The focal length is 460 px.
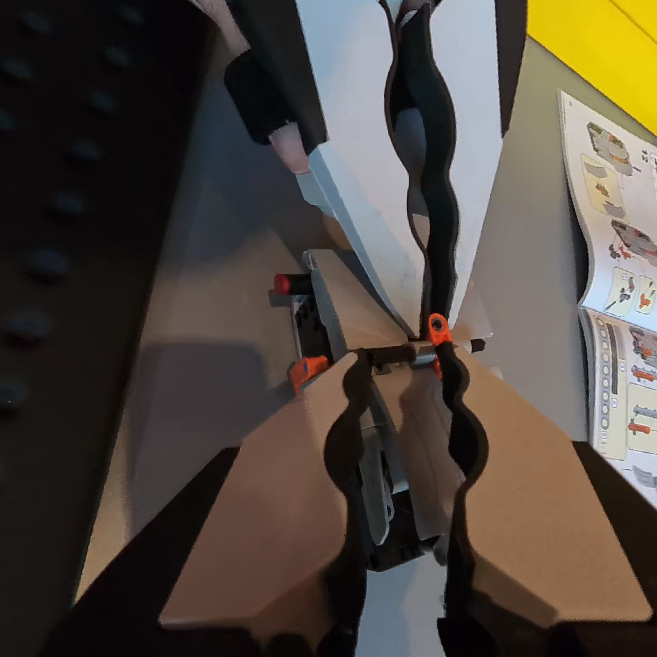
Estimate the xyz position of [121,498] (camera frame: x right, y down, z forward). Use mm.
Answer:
(-67, 59, 164)

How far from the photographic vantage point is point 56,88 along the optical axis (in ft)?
0.62

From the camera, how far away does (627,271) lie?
0.927 feet

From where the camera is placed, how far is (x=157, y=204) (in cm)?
19.5

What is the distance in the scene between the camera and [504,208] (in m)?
0.28

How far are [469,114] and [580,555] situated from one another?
0.13 meters

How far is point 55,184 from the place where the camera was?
0.582 feet

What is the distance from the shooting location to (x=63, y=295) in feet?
0.54

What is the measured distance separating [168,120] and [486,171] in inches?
4.96

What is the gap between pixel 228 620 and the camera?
62mm

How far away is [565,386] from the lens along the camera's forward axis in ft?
0.82

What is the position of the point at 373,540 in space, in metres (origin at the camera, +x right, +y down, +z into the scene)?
(0.016, 0.072, 0.146)

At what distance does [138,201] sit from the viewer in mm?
189

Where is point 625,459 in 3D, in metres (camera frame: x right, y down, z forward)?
(0.181, 0.080, 0.242)
